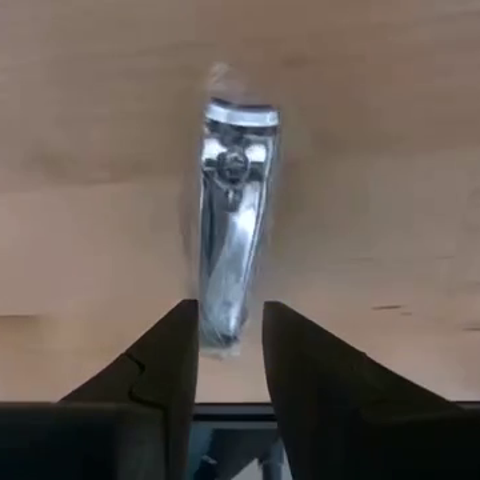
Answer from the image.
What move in the plane perpendicular to the gripper's axis makes the tool tip face the silvery nail clipper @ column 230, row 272 head-on? -> left: 2 millimetres and up: 10 millimetres
How far into the scene is the silvery nail clipper, counting from the camera? -> approximately 110 millimetres
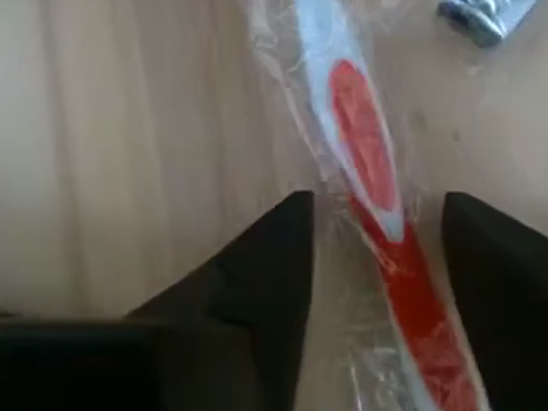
What move in the plane perpendicular to the gripper's axis makes the tool tip face the red-and-white toothbrush @ column 337, row 97 head-on? -> left: 9 millimetres and up: 22 millimetres
How far into the scene is the red-and-white toothbrush @ column 337, row 97, counting from the camera? -> approximately 113 millimetres
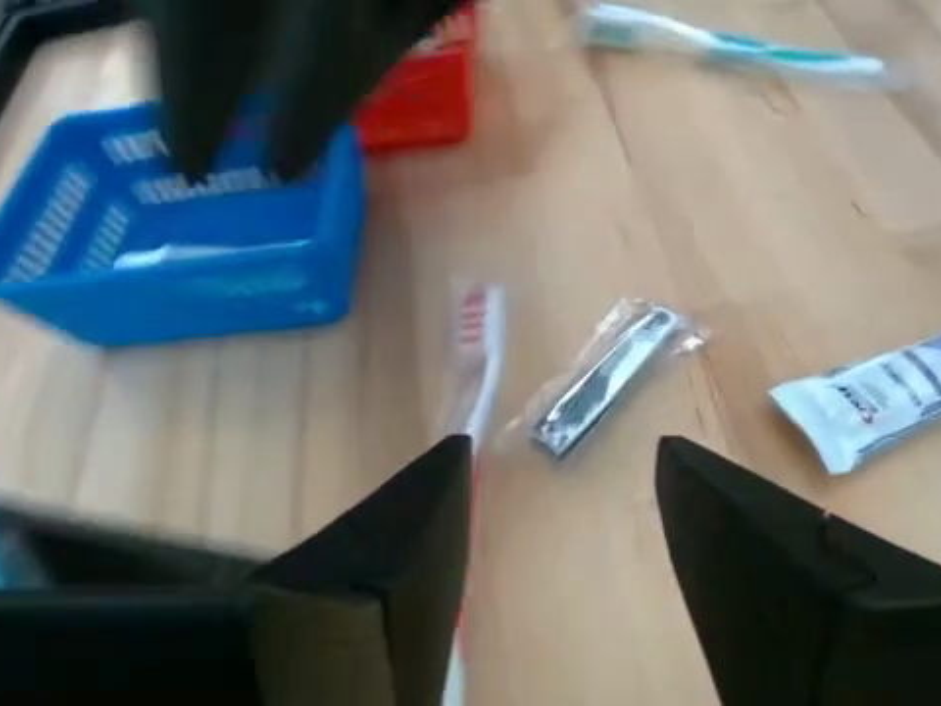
How far into the scene is the tube, counting from the camera? -> approximately 207 millimetres
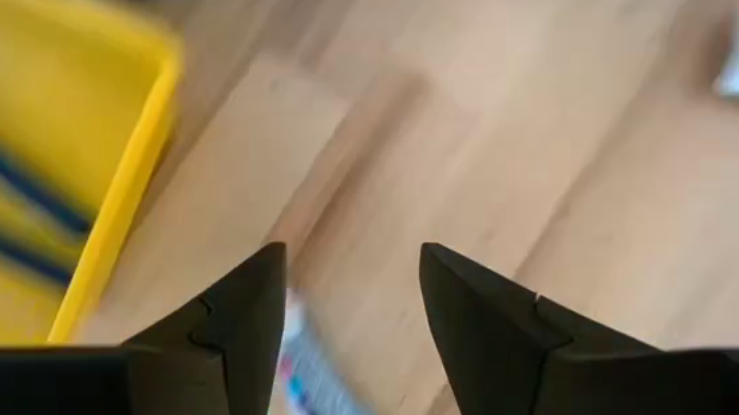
How far into the scene is the yellow basket @ column 46, row 146, counting from the camera? -> approximately 163 millimetres
